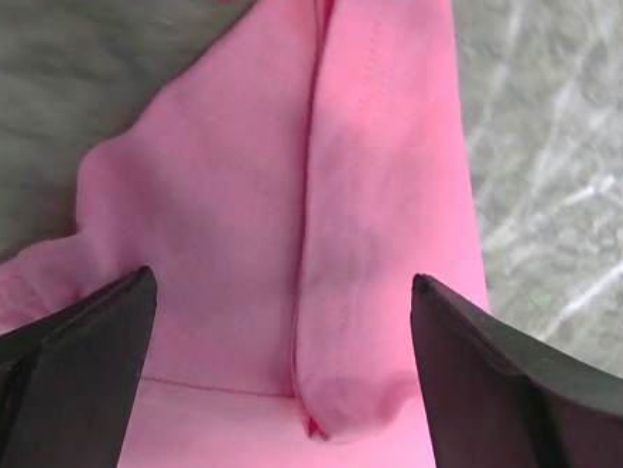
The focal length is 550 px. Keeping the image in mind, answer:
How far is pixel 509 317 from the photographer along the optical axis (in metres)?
0.229

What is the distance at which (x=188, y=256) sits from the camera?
0.155 metres

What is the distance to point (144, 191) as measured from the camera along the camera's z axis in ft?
0.467

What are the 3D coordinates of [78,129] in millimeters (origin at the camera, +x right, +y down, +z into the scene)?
(-55, -25, 129)

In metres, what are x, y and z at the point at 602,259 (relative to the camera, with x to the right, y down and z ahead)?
(0.126, 0.011, 0.241)

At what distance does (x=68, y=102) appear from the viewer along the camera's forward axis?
4.93 inches

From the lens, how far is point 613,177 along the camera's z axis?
0.727ft

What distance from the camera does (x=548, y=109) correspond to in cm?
19.2

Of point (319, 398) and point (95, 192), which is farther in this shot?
point (319, 398)

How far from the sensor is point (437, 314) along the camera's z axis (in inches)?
4.79

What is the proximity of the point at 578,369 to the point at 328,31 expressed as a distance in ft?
0.329

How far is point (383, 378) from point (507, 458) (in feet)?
0.414

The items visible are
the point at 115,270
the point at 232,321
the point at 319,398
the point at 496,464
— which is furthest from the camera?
the point at 319,398

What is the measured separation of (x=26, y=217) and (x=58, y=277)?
1.7 cm

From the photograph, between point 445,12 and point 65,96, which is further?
point 445,12

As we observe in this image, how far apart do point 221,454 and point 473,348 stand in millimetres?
124

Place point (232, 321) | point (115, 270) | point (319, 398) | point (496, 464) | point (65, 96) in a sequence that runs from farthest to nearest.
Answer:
point (319, 398) → point (232, 321) → point (115, 270) → point (65, 96) → point (496, 464)

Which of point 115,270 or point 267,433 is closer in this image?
point 115,270

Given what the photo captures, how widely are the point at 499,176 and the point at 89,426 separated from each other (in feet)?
0.495

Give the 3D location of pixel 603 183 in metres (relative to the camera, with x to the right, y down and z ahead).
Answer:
(0.116, -0.020, 0.221)

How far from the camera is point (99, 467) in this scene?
0.115 meters

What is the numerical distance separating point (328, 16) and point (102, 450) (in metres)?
0.116

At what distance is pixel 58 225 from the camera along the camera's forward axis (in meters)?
0.136
